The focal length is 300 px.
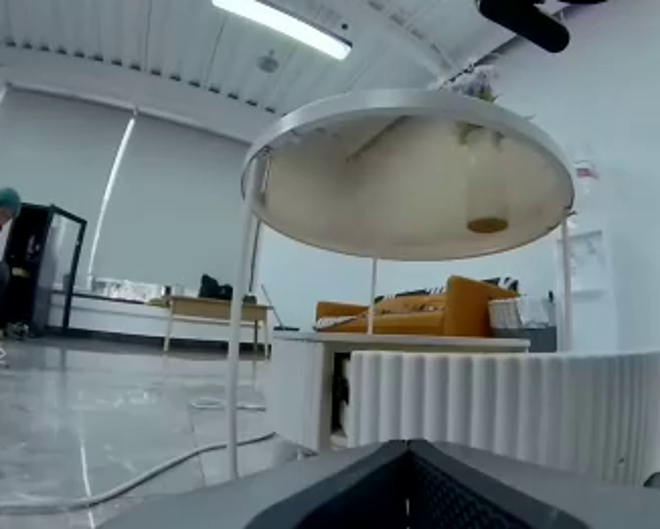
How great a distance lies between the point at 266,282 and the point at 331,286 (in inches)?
30.24

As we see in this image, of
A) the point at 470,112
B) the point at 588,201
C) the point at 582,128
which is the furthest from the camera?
the point at 582,128

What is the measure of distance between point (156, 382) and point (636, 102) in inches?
104.97

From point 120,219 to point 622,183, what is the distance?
4.207 meters

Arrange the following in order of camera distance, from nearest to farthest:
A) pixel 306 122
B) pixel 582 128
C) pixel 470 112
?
pixel 470 112
pixel 306 122
pixel 582 128

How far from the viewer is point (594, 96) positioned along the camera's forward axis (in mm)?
1341

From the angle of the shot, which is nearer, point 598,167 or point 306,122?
point 306,122

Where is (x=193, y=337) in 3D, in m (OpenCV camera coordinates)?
(-1.394, 0.708, 3.026)

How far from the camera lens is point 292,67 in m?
2.960

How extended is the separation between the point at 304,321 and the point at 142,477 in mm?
3262

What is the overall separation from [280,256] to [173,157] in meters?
1.672

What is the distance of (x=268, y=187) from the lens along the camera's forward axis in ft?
1.561

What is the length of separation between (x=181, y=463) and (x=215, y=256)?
3254mm

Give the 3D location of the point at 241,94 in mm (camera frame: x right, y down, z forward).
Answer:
(-1081, -1974, 3427)

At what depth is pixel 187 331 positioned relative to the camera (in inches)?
118.79

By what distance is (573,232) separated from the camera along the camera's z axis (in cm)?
116.5

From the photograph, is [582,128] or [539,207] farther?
[582,128]

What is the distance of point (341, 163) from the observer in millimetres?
408

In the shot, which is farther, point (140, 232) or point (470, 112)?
point (140, 232)

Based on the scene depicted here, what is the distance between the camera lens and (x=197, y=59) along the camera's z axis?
115.69 inches

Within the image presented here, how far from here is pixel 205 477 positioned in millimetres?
321

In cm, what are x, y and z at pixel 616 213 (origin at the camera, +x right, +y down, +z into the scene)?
(149.1, -31.1, 117.5)

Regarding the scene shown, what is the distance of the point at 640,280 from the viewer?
1015 mm
